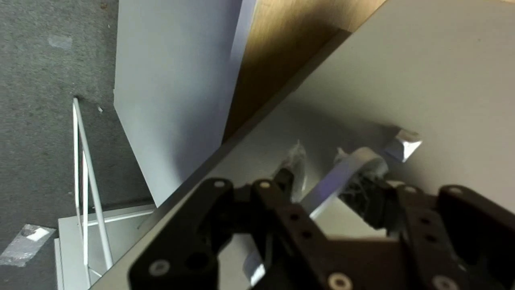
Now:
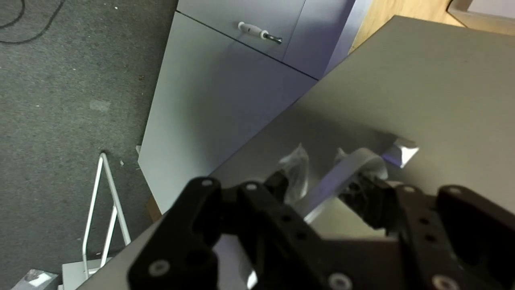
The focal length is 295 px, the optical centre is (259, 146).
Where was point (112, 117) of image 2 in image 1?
[78, 56]
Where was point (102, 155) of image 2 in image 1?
[74, 101]
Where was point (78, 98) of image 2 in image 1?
[33, 33]
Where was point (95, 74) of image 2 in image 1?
[46, 2]
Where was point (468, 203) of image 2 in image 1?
on the gripper
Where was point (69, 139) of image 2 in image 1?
[33, 84]
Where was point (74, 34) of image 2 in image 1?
out of view
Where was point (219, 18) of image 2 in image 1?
out of view
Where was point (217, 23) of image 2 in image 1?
out of view
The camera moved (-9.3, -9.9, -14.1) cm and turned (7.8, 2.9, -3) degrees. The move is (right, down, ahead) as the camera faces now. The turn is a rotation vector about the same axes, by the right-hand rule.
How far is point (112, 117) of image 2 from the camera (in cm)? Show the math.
Same point in image 1: (78, 56)
Lens distortion: small
Without the rotation = (78, 56) rotated by (-7.8, -2.9, 3) degrees = (67, 87)
Shift in x = 67 − 112 = -45 px
Pixels from centre = 67 − 259 = -192 px
Depth = (focal length × move right − pixels from centre × move ahead) / shift = (295 × (-9.3) − (-192) × (-14.1)) / (-45) = (-2743.5 − 2707.2) / (-45) = -5450.7 / (-45) = 121.1 cm
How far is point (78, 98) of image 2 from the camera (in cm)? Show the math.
Same point in image 1: (33, 33)
Lens distortion: small
Without the rotation = (33, 33) rotated by (-7.8, -2.9, 3) degrees = (25, 62)
Shift in x = 25 − 78 = -53 px
Pixels from centre = 25 − 259 = -234 px
Depth = (focal length × move right − pixels from centre × move ahead) / shift = (295 × (-9.3) − (-234) × (-14.1)) / (-53) = (-2743.5 − 3299.4) / (-53) = -6042.9 / (-53) = 114.0 cm
